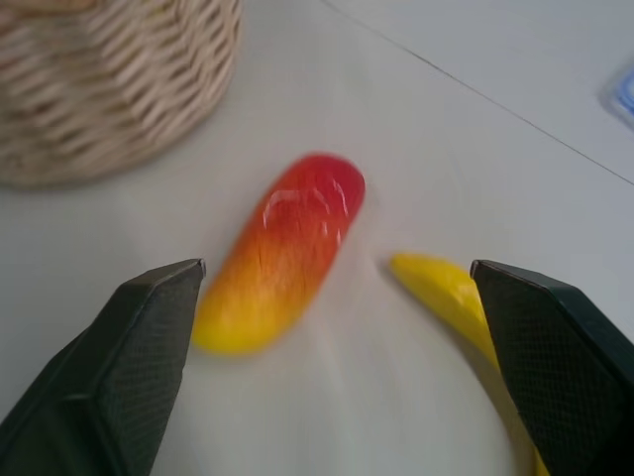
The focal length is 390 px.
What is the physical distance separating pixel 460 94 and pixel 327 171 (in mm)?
165

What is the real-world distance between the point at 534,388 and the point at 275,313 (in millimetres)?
114

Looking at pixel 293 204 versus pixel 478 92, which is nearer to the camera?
pixel 293 204

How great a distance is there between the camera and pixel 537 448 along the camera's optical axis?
0.242 ft

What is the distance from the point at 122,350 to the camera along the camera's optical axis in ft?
0.198

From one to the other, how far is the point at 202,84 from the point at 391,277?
5.69 inches

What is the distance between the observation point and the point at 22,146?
167 mm

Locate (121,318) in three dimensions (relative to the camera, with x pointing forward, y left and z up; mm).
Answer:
(65, 32, -14)

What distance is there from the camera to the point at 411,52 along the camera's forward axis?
0.313 metres

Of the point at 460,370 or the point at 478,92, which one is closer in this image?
the point at 460,370

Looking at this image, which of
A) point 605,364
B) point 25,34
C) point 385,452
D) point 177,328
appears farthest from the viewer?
point 385,452

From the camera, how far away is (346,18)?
12.51 inches

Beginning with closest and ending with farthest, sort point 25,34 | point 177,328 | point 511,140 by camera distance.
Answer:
point 177,328 < point 25,34 < point 511,140

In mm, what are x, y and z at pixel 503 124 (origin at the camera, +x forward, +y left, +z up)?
(294, -145, 86)

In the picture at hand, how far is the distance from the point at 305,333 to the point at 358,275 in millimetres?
45

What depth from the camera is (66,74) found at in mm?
145

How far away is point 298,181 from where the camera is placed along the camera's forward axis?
19.7 centimetres

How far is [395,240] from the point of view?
0.231 m

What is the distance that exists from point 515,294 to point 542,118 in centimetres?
28.4

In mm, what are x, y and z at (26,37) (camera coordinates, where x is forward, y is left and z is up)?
(130, 96, 68)

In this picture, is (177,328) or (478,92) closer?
(177,328)

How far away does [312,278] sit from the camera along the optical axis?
0.183 meters

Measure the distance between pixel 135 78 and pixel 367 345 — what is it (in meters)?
0.165
